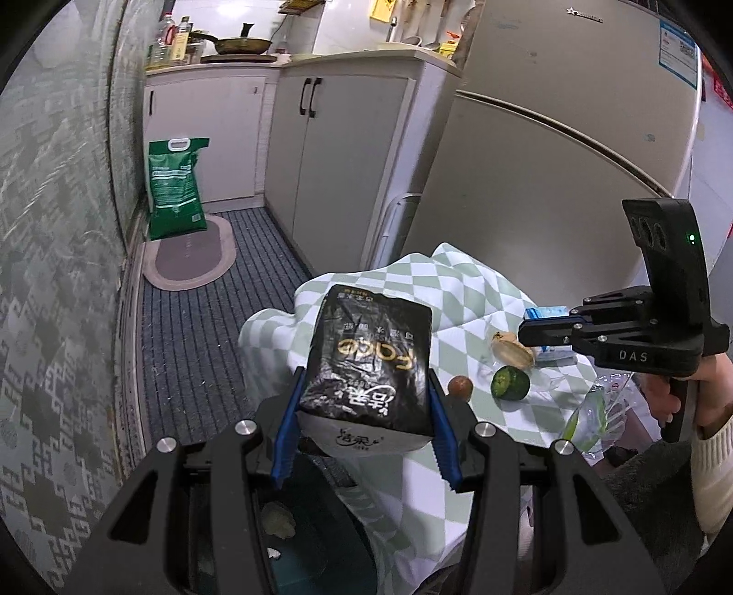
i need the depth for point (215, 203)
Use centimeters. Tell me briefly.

The camera sees point (215, 203) at a depth of 115.5 centimeters.

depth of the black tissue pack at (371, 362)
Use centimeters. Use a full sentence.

The black tissue pack at (371, 362) sits 10.6 centimeters from the camera.

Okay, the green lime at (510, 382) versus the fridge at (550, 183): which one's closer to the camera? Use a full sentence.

Of the green lime at (510, 382) and the fridge at (550, 183), nearest the camera position is the green lime.

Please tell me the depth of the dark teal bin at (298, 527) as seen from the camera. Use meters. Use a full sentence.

The dark teal bin at (298, 527) has a depth from the camera of 0.398 meters.

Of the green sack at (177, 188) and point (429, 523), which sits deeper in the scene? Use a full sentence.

Of the two, the green sack at (177, 188) and point (429, 523), the farther is the green sack at (177, 188).

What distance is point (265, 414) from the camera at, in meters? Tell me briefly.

The camera is separated from point (265, 414) by 0.085 meters.

